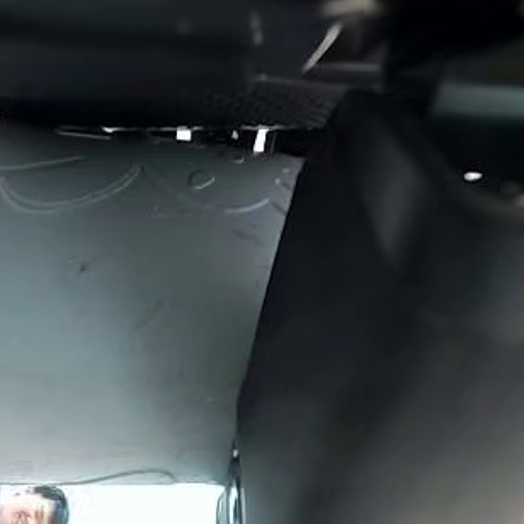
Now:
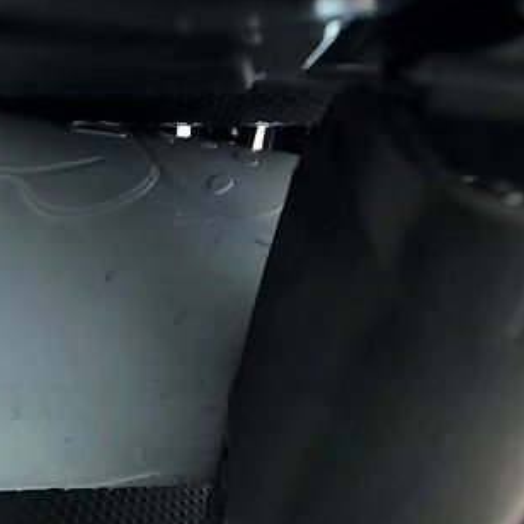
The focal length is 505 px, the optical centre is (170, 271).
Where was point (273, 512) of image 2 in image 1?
on the gripper
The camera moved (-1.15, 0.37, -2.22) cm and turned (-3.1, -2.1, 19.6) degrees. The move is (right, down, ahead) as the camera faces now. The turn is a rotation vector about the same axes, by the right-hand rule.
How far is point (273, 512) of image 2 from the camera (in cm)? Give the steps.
Match in image 1: it moves with the camera, so can't triangulate
Depth by eye ~ 6.5 cm
